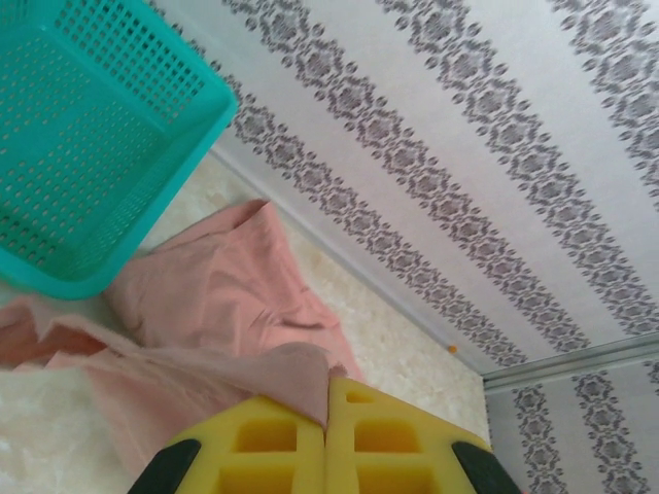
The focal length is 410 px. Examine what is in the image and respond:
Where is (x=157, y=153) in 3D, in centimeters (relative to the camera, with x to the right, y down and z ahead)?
(-21.2, -12.3, 51.5)

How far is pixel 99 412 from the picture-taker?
1.159 ft

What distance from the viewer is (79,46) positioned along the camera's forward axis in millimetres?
486

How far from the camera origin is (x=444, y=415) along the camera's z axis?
763 millimetres

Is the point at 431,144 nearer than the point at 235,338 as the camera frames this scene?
No

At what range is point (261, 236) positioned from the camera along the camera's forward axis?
1.839 feet

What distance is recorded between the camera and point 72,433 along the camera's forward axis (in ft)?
1.110

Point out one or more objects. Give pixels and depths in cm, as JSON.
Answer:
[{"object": "wall", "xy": [432, 155], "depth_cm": 58.3}]

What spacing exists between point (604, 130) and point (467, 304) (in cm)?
40.1

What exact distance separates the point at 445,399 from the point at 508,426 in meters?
0.241

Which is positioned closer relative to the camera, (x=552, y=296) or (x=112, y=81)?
(x=112, y=81)

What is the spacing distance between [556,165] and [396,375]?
1.371ft

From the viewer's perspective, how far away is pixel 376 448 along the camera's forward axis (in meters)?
0.073

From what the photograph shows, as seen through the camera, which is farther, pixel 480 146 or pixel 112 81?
pixel 480 146

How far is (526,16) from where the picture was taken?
17.34 inches

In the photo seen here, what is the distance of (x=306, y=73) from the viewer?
1.706 feet

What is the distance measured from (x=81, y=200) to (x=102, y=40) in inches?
8.17

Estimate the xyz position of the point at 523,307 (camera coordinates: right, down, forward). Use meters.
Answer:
(0.397, 0.112, 0.796)
